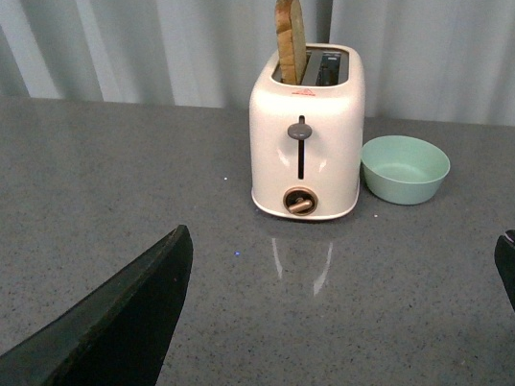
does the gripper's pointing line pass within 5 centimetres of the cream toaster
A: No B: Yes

A: No

